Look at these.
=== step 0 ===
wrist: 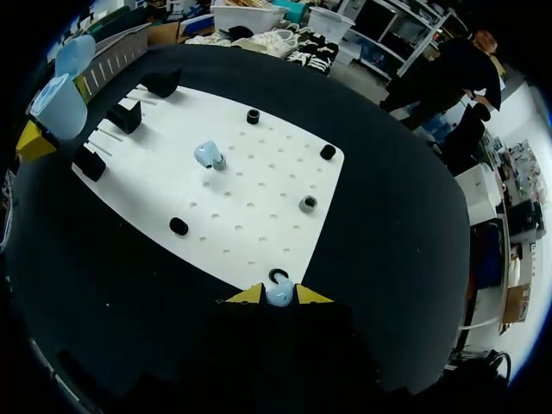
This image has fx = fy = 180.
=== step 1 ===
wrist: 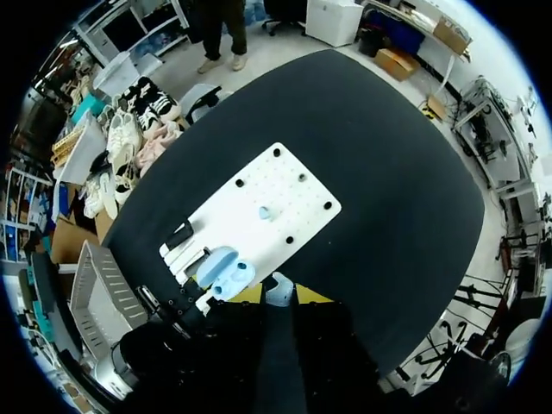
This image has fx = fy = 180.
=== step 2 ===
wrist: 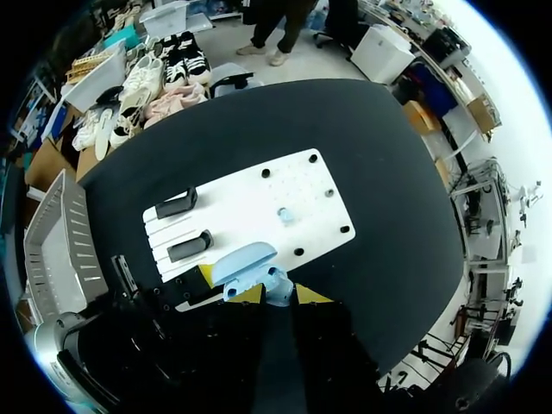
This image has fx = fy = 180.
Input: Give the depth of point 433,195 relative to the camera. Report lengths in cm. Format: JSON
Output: {"value_cm": 34.2}
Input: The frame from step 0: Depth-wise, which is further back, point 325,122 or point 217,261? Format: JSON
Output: {"value": "point 325,122"}
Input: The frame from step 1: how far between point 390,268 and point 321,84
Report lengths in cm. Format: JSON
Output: {"value_cm": 41.1}
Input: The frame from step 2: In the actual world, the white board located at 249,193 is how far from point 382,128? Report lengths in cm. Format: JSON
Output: {"value_cm": 34.2}
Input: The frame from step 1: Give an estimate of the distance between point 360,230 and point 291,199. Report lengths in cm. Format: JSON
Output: {"value_cm": 12.7}
